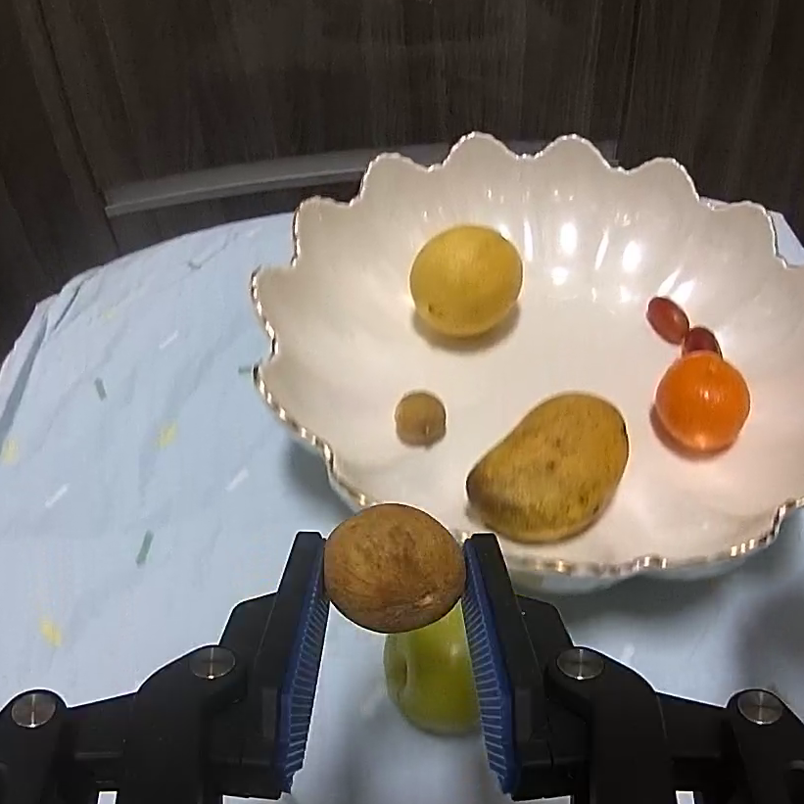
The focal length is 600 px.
1. Turning the image 90 degrees clockwise, in which half would the light blue cloth seen at (88, 476) land, bottom or top? Return JSON.
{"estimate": "top"}
2. If a cloth is pulled across the picture starting from the left edge, which gets covered first: the mango or the round brown fruit seen at (393, 566)? Return JSON.
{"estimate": "the round brown fruit"}
3. Towing the mango and the round brown fruit seen at (393, 566) away from the lens together, is the round brown fruit seen at (393, 566) the trailing one? Return JSON.
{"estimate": "yes"}
4. Pulling the mango toward the side edge of the photo it's farthest from: right or left? Return JSON.
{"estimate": "left"}
5. If pixel rows were numbered from the bottom of the photo upward, which of the lemon or the round brown fruit seen at (393, 566) would sit on a higher-numbered row? Return JSON.
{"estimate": "the lemon"}
